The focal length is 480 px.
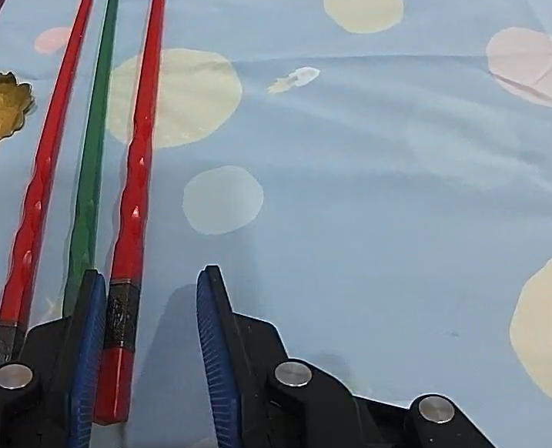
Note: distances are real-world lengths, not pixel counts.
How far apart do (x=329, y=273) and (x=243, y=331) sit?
0.141ft

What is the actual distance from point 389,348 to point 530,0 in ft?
0.598

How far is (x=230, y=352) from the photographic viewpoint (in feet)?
0.293

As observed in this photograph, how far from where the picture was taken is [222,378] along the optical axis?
8.8 centimetres

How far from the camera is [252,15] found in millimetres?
186

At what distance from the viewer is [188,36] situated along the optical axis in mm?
181

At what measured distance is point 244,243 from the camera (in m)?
0.138

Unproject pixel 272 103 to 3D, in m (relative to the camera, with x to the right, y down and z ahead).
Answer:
(-0.001, -0.042, 0.163)

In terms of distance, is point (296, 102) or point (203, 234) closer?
point (203, 234)

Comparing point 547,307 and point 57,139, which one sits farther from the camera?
point 57,139

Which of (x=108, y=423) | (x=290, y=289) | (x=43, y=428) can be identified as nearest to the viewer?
(x=43, y=428)

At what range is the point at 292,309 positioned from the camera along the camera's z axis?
0.129 m

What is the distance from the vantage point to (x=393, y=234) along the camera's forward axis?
13.9cm

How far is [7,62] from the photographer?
0.178 meters

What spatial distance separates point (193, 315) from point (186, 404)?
2.5 cm

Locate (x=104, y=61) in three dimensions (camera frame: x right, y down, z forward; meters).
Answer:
(-0.067, -0.065, 0.174)

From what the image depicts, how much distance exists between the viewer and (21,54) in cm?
18.1

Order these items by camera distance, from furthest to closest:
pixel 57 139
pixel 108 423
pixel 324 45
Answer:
pixel 324 45
pixel 57 139
pixel 108 423

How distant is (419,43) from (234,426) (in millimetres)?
159

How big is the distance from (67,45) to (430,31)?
15.7 cm

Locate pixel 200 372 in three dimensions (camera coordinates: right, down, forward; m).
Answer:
(-0.018, 0.039, 0.120)

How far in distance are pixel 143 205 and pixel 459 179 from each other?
10.1cm
